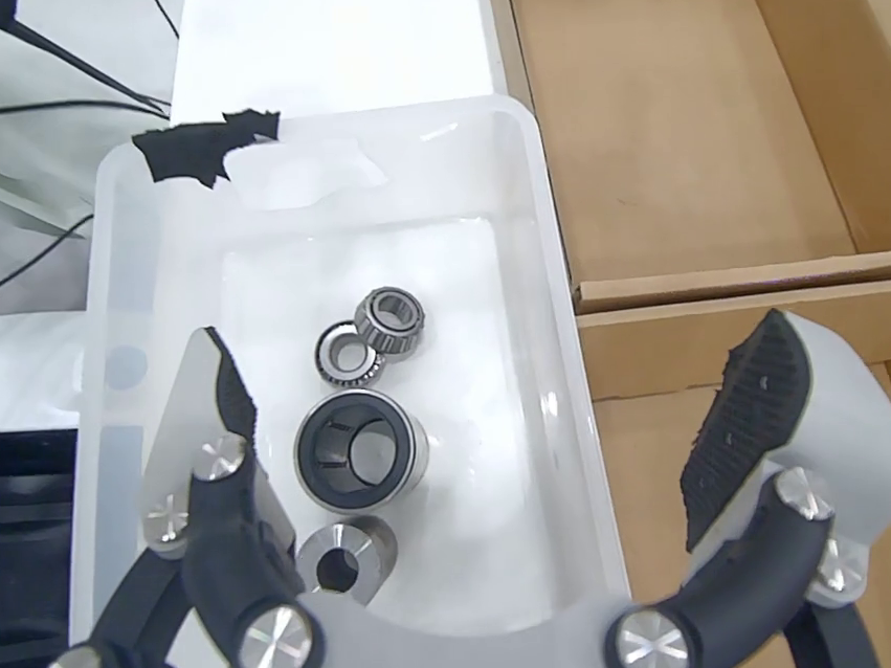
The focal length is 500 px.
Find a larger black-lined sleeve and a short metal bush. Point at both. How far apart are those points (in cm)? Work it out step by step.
Larger black-lined sleeve: at (362, 449), depth ≈ 22.1 cm
Short metal bush: at (341, 564), depth ≈ 21.0 cm
Difference across the image ≈ 4.7 cm
Depth difference = 22.1 − 21.0 = 1.1 cm
Distance = √(difference across the image² + depth difference²) = √(4.7² + 1.1²) = 4.8 cm
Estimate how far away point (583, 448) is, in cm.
18.2
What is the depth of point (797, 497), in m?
0.073
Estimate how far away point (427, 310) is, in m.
0.294
